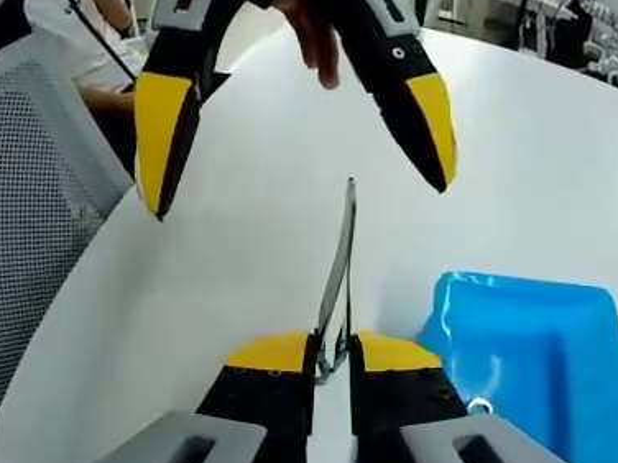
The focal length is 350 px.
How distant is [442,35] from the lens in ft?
1.901

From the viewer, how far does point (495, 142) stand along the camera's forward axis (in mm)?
339

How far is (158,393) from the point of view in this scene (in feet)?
0.568

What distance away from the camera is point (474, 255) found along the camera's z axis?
0.792ft

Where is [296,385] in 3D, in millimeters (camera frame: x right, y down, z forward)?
(-4, 39, 81)

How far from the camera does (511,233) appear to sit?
25.5 cm

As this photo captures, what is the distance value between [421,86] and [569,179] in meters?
0.294

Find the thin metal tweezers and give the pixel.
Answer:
[341,270]

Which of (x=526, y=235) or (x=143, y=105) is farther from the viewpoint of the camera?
(x=526, y=235)

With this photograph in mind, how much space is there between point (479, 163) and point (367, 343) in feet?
0.906

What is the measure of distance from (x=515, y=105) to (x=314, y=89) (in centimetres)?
28.2

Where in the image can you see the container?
[539, 370]

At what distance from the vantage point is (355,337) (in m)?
0.111

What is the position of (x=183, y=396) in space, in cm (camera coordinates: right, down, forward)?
(-7.2, 9.6, 17.4)

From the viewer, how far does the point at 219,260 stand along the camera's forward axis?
0.236m

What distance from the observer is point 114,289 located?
213mm

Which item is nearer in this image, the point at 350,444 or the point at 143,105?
the point at 143,105

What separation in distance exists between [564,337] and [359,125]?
275 mm

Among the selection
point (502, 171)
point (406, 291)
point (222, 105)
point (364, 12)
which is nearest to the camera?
point (364, 12)
